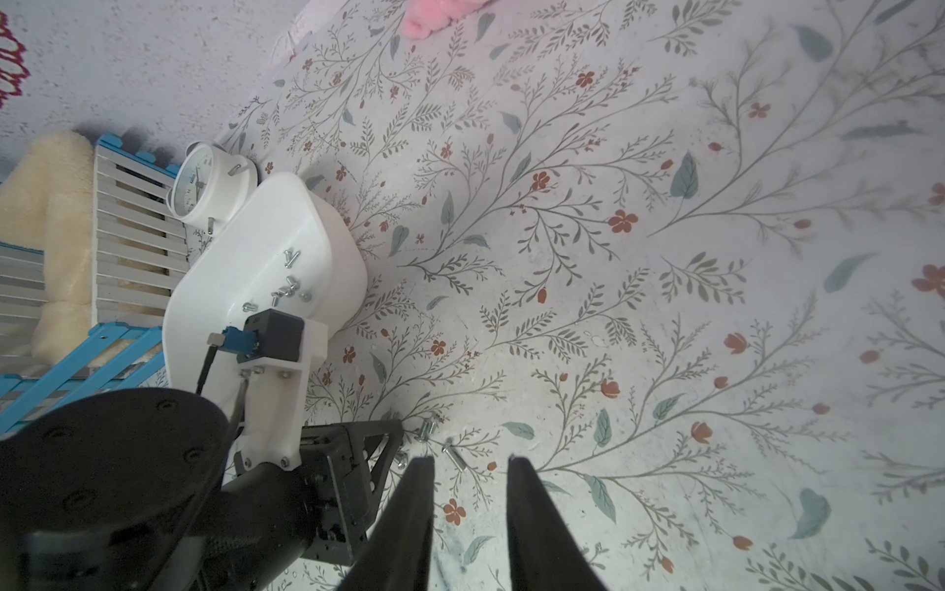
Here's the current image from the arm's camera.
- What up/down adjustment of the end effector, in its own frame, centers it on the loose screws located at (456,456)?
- The TCP, moving up or down in the gripper's own frame to center on the loose screws located at (456,456), needs to go 0.146 metres down.
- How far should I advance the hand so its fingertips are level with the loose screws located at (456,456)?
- The loose screws located at (456,456) is 0.122 metres ahead.
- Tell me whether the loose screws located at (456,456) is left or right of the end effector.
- Left, I think.
